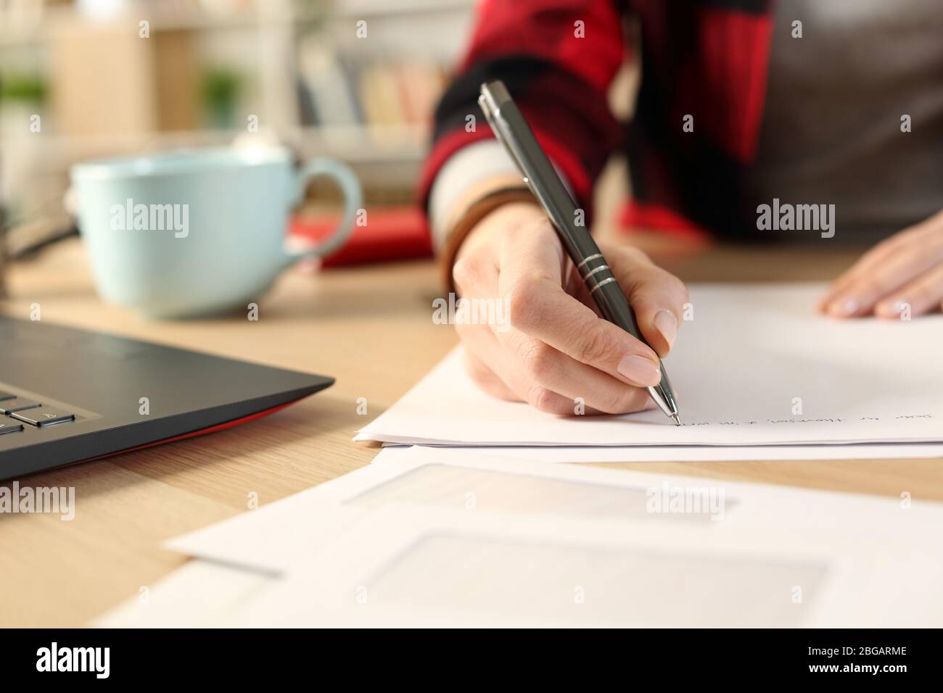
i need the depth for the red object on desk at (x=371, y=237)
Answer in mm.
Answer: 775 mm
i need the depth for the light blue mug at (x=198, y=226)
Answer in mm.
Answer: 591 mm
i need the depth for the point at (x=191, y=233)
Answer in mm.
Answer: 592 mm
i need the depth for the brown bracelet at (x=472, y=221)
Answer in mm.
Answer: 564 mm
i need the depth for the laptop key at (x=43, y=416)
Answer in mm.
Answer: 410 mm
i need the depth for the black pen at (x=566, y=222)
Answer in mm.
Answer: 451 mm
